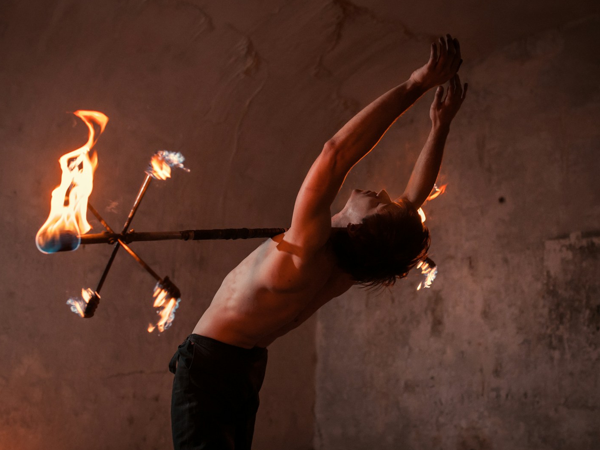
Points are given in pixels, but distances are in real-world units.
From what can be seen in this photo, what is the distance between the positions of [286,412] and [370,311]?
107 cm

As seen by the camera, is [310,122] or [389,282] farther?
[310,122]

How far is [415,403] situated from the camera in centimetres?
374

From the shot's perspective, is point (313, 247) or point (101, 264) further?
point (101, 264)

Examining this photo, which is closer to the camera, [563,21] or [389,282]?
[389,282]

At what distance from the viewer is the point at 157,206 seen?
3.36m

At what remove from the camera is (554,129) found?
3.42 metres

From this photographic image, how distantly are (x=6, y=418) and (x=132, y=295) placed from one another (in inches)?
37.6

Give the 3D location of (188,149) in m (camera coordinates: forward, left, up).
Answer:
(3.47, 0.77, 0.52)

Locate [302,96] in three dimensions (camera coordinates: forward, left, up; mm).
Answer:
(3858, -18, 970)

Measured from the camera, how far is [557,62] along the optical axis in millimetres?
3473

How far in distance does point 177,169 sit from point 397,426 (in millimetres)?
2469

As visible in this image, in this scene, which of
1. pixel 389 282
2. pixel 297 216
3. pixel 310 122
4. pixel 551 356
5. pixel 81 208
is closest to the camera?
pixel 81 208

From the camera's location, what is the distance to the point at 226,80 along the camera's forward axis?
3.37 m

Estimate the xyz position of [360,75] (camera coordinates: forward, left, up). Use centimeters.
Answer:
(393, -46, 114)

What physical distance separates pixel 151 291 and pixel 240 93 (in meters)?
1.49

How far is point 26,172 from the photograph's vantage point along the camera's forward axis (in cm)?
277

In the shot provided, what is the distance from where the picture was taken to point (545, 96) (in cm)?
349

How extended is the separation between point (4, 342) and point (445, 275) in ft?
9.47

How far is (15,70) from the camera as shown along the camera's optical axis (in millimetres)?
2574

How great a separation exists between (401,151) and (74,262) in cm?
262

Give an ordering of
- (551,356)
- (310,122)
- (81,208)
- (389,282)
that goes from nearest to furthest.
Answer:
1. (81,208)
2. (389,282)
3. (551,356)
4. (310,122)

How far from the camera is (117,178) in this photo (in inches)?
125
